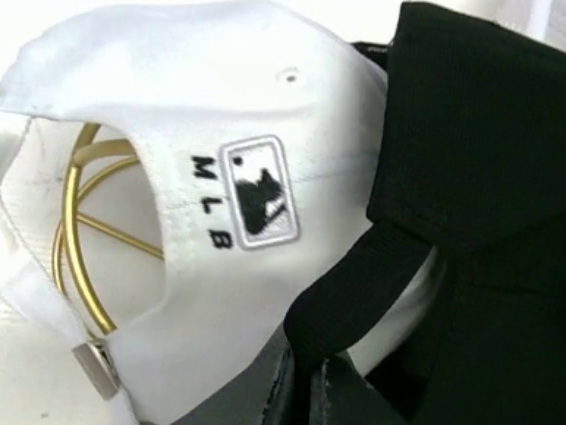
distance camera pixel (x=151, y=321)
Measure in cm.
18.5 centimeters
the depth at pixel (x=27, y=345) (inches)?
14.1 inches
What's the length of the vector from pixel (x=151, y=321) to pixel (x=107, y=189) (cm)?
22.4 centimeters
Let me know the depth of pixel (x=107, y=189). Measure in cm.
39.2 centimeters
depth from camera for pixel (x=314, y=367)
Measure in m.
0.108 meters
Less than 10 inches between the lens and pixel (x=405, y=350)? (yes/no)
Yes
